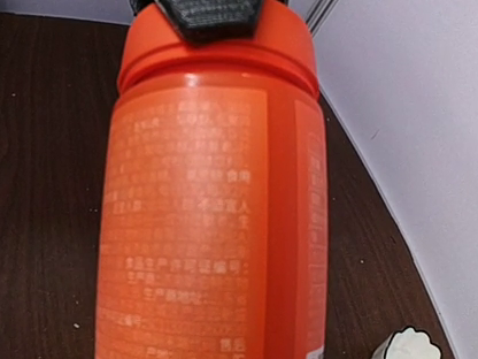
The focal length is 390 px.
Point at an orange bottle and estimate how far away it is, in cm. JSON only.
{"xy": [210, 249], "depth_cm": 6.6}
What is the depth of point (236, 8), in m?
0.072
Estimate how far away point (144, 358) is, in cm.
6.4
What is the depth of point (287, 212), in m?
0.070
